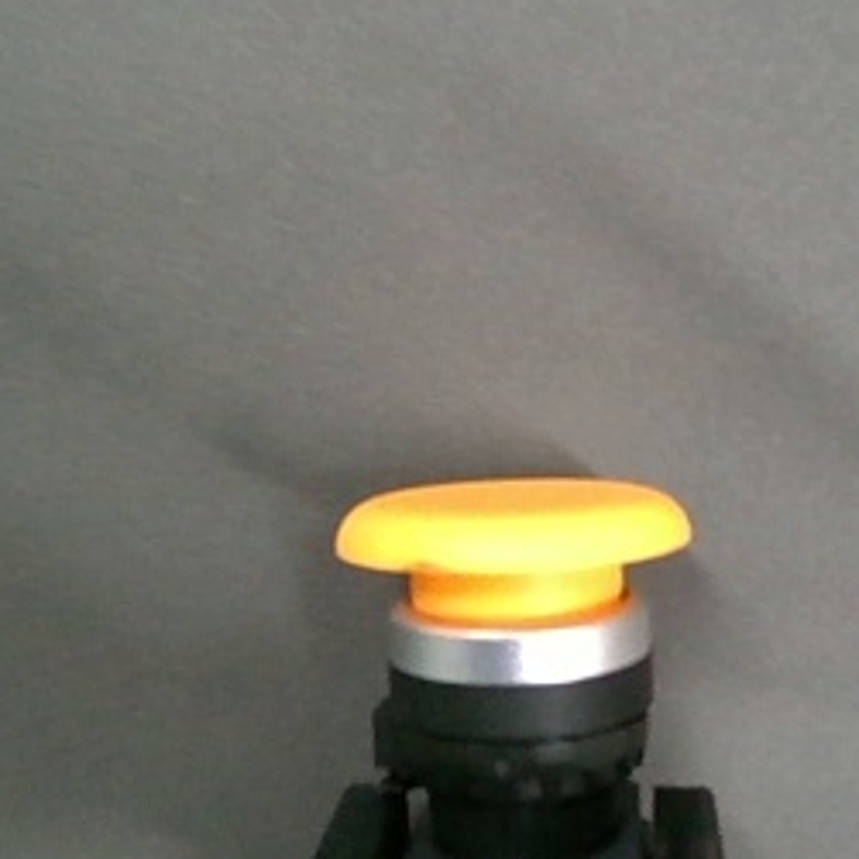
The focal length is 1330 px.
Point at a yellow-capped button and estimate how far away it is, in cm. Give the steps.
Position in the image: (513, 548)
Edges: (338, 551), (671, 551)
Apparent size = 671 − 338 = 333 px
Real size ≈ 3.7 cm
Depth = focal length × real size ÷ apparent size = 1330 × 3.7 ÷ 333 = 14.8 cm
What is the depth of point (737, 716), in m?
0.176
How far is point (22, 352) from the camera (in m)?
0.169
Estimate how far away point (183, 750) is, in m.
0.174
